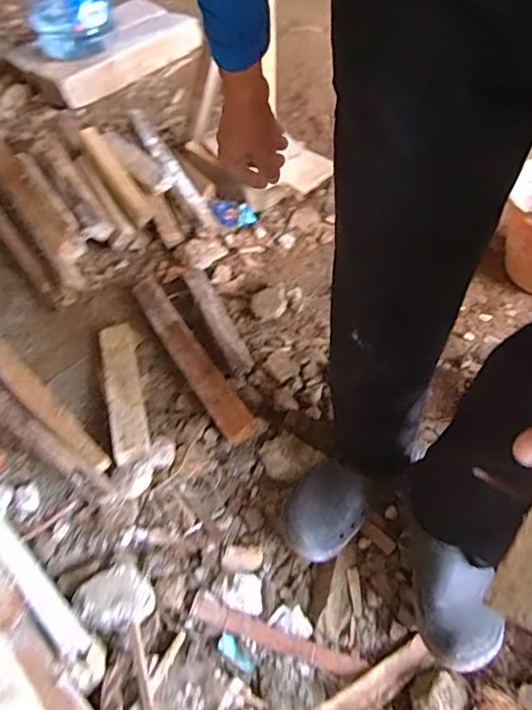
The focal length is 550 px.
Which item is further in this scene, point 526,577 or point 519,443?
point 519,443

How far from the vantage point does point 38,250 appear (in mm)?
1226

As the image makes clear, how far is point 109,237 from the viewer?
4.203ft

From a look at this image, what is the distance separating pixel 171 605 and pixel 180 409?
34.5 cm

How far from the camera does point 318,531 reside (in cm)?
80.8

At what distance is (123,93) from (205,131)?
2.118 feet

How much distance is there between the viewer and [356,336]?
2.124 ft

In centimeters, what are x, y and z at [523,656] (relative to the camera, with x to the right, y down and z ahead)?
(34.2, 40.1, 73.5)

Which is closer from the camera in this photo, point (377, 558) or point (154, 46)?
point (377, 558)

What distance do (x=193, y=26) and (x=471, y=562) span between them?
6.546ft

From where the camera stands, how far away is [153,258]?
127.8 centimetres

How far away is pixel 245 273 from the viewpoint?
4.023 feet

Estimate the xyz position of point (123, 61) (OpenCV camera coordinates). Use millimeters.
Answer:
(-470, -969, 1829)

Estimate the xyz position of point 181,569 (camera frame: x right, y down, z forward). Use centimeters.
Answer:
(-13.0, 33.0, 85.2)

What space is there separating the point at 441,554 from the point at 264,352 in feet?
1.657

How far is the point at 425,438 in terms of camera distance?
0.967 m

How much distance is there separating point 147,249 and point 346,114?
2.852 ft

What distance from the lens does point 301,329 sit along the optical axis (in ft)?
3.677

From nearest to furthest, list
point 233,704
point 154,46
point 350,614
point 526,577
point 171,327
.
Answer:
point 526,577
point 233,704
point 350,614
point 171,327
point 154,46

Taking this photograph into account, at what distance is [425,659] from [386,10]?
0.761 metres

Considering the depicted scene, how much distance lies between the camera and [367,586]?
81.5 centimetres

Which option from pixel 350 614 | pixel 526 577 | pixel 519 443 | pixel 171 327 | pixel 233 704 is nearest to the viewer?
pixel 526 577

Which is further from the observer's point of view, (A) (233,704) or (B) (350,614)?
(B) (350,614)
